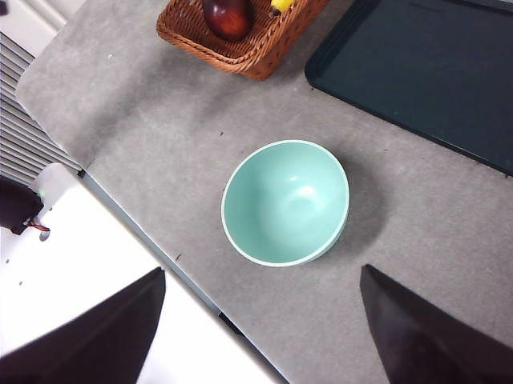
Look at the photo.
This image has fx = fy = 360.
The gap between the jaw tips and the bowl seen at (286, 202) is about 25cm.
